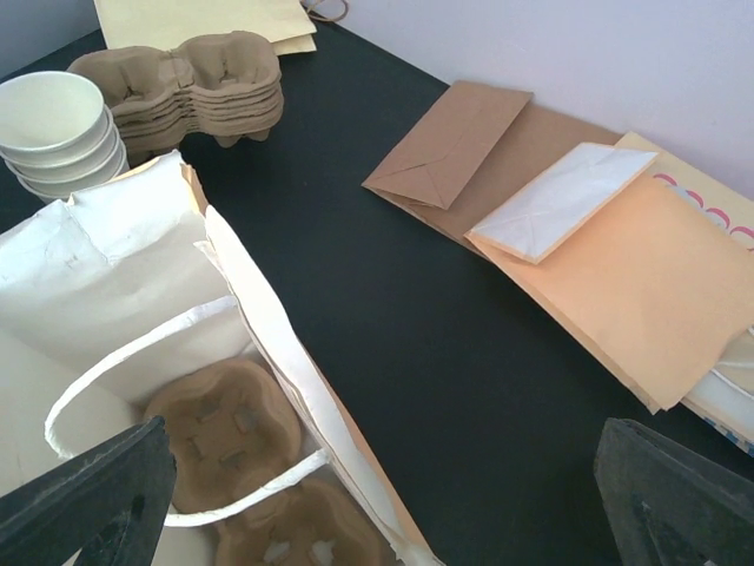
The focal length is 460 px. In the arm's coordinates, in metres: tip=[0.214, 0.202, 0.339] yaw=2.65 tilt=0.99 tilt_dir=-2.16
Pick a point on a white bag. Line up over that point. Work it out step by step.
White bag: at (119, 305)
Spot straight below the gripper: (356, 486)
Offset right in the picture ~ -0.125 m
Offset up in the picture ~ 0.096 m
Picture right, in the arm's axes = (cos(yaw), sin(yaw)) = (cos(2.65), sin(2.65)) = (-0.882, 0.472)
Picture up, in the arm's axes = (-sin(yaw), cos(yaw)) = (-0.472, -0.882)
Move = offset right * picture right + offset up * picture up = -0.125 * (-0.882, 0.472) + 0.096 * (-0.472, -0.882) = (0.065, -0.144) m
Goal = tip + move = (0.214, 0.202) + (0.065, -0.144) = (0.279, 0.058) m
Distance to move = sqrt(0.065**2 + (-0.144)**2) = 0.158 m
Lined up already (within 0.02 m)? 0.158 >= 0.02, so no
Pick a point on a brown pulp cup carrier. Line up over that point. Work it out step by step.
Brown pulp cup carrier: at (231, 423)
Spot straight below the gripper: (356, 486)
Offset right in the picture ~ -0.086 m
Offset up in the picture ~ 0.075 m
Picture right, in the arm's axes = (cos(yaw), sin(yaw)) = (cos(2.65), sin(2.65)) = (-0.882, 0.472)
Picture up, in the arm's axes = (-sin(yaw), cos(yaw)) = (-0.472, -0.882)
Move = offset right * picture right + offset up * picture up = -0.086 * (-0.882, 0.472) + 0.075 * (-0.472, -0.882) = (0.040, -0.107) m
Goal = tip + move = (0.214, 0.202) + (0.040, -0.107) = (0.254, 0.095) m
Distance to move = sqrt(0.040**2 + (-0.107)**2) = 0.114 m
Lined up already (within 0.02 m)? 0.114 >= 0.02, so no
